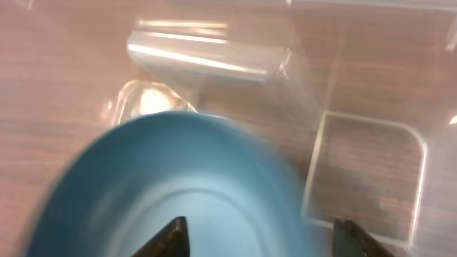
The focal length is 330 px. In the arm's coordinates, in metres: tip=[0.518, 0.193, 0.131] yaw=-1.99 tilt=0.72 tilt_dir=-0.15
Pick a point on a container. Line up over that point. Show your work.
Container: pixel (415, 86)
Where the gripper would land: (316, 215)
Gap right in the image ≈ 0.064 m
Gap up in the image ≈ 0.073 m
Image right, in the arm's axes = (cos(yaw), sin(yaw)) = (cos(-1.99), sin(-1.99)) = (-0.407, -0.913)
Image up, in the arm's axes = (-sin(yaw), cos(yaw)) = (0.913, -0.407)
Move = gap right × image right + gap up × image up = 0.064 × (-0.407, -0.913) + 0.073 × (0.913, -0.407) = (0.041, -0.088) m
Goal = tip + move = (0.518, 0.193) + (0.041, -0.088) = (0.559, 0.105) m
Distance to move = √(0.041² + (-0.088)²) = 0.097 m
Lined up already (within 0.02 m)? 0.097 ≥ 0.02, so no
